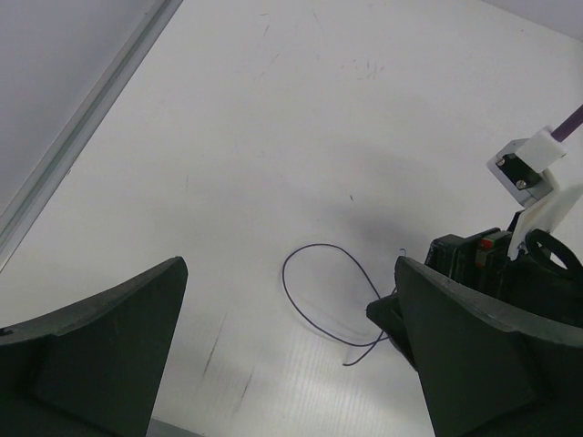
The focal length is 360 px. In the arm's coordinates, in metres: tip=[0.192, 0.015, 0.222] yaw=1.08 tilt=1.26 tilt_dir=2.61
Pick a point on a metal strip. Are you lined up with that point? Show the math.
Metal strip: pixel (46, 179)
Where the gripper would land if it went straight down: (252, 326)
Gap right in the image: about -0.234 m
Gap up in the image: about 0.156 m
Image right, in the arm's axes = (cos(yaw), sin(yaw)) = (cos(1.08), sin(1.08)) = (0.471, 0.882)
Image up, in the arm's axes = (-sin(yaw), cos(yaw)) = (-0.882, 0.471)
Move = gap right * image right + gap up * image up = -0.234 * (0.471, 0.882) + 0.156 * (-0.882, 0.471) = (-0.248, -0.133) m
New position = tip + move = (0.192, 0.015) + (-0.248, -0.133) = (-0.056, -0.118) m
Length of the move = sqrt((-0.248)^2 + (-0.133)^2) = 0.281 m
Lined up (within 0.02 m)? 0.281 >= 0.02, so no
